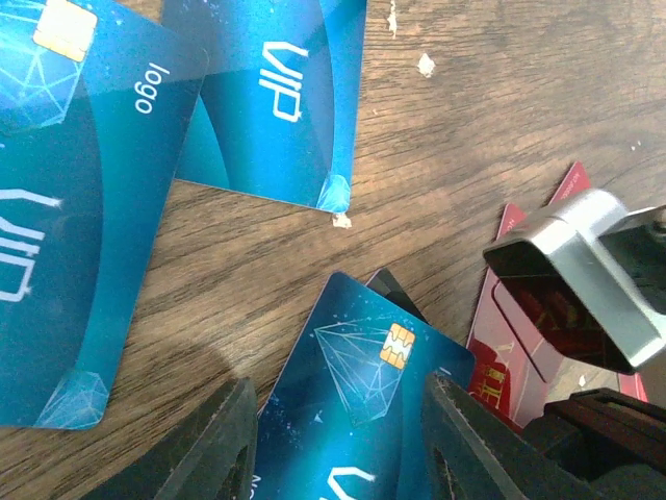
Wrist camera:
After rotating the frame by 180°, which direction from the bright blue credit card near [359, 359], right or left, would you look to find the red card near [509, 354]?
Answer: Left.
Someone told to hand over the right one of the red card near [509, 354] and the bright blue credit card near [359, 359], as seen in this photo, gives the red card near [509, 354]. Was that wrong?
Answer: No.
